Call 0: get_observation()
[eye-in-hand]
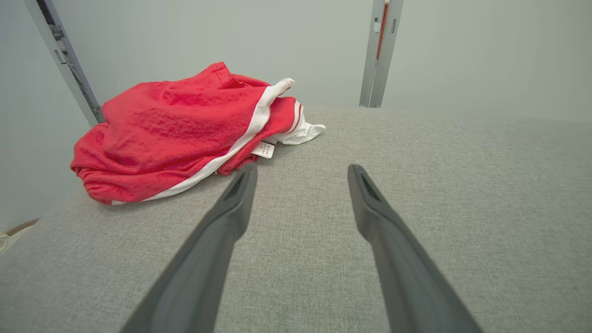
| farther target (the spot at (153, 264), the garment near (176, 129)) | the garment near (176, 129) |
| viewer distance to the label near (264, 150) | 282 mm |
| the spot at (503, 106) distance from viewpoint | 728 mm |
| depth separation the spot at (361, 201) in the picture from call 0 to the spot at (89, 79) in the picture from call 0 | 727 mm |
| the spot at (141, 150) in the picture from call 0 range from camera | 232 mm |
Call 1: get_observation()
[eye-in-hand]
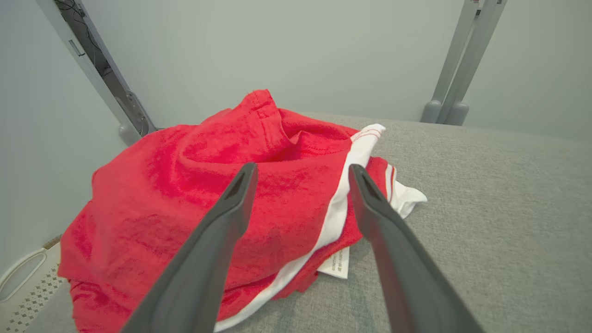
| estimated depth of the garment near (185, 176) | 153 mm |
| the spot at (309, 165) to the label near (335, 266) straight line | 78 mm |
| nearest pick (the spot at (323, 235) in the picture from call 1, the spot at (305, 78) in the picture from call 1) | the spot at (323, 235) in the picture from call 1 |
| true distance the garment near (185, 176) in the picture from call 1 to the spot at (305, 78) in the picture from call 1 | 554 mm |
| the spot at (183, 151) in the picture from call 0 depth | 241 mm |
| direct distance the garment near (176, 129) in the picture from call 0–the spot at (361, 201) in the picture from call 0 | 225 mm |
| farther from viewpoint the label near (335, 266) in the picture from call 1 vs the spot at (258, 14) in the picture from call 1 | the spot at (258, 14) in the picture from call 1 |
